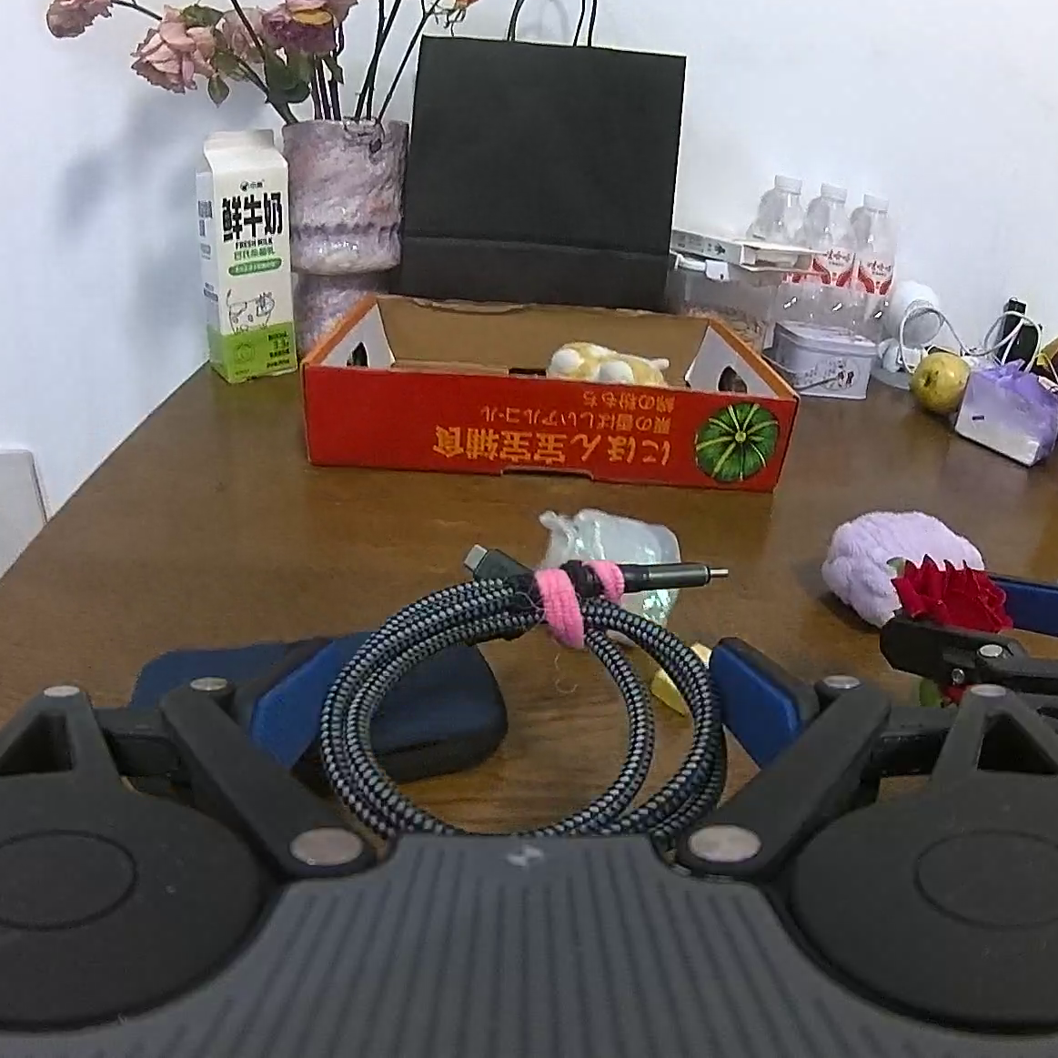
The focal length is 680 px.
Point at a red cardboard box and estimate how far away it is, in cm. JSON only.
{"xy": [412, 382], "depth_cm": 41.5}
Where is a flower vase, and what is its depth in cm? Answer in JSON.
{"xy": [347, 168], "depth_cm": 55.2}
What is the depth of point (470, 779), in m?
0.230
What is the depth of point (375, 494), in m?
0.417
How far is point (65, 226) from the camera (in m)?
0.647
